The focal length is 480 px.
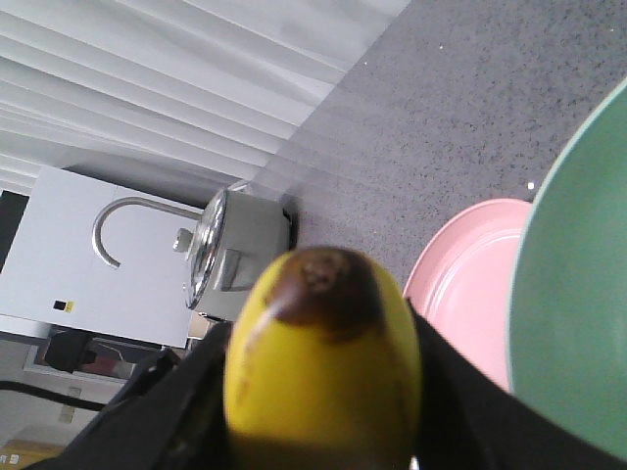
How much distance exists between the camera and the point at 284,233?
2.876 ft

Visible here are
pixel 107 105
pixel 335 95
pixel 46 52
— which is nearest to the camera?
pixel 335 95

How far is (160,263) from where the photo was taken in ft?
5.67

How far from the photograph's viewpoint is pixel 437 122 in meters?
0.52

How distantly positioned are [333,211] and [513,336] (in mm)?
537

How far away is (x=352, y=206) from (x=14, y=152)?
1.45m

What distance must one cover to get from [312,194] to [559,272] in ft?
2.16

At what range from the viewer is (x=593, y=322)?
0.700 ft

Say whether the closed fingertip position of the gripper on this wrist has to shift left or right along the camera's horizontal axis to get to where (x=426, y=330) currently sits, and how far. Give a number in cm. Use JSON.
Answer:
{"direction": "right", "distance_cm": 2.0}

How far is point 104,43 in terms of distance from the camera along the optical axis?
0.93m

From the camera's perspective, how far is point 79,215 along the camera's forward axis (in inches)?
66.38

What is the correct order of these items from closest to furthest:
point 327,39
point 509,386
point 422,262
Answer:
point 509,386, point 422,262, point 327,39

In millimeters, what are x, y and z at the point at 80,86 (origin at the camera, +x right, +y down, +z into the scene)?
(-537, -321, 1137)

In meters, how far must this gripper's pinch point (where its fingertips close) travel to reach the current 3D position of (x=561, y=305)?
0.15

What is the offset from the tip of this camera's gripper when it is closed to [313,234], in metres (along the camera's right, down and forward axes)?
(0.001, -0.014, 0.678)

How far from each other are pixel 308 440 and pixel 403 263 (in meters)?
0.44

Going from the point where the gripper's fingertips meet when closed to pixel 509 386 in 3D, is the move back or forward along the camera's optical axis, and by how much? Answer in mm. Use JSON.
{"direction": "forward", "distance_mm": 85}

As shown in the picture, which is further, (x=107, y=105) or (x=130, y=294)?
(x=130, y=294)

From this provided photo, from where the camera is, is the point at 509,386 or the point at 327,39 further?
the point at 327,39

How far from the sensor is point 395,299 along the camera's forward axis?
76 millimetres

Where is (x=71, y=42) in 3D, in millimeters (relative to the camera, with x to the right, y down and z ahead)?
(-470, -356, 955)

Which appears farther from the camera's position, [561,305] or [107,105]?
[107,105]

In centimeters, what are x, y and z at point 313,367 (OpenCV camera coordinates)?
(0.0, 2.0, 6.8)

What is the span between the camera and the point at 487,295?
0.36 metres

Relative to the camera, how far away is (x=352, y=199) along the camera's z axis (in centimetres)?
68.3

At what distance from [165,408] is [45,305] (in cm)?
176.6

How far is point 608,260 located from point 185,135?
1.18m
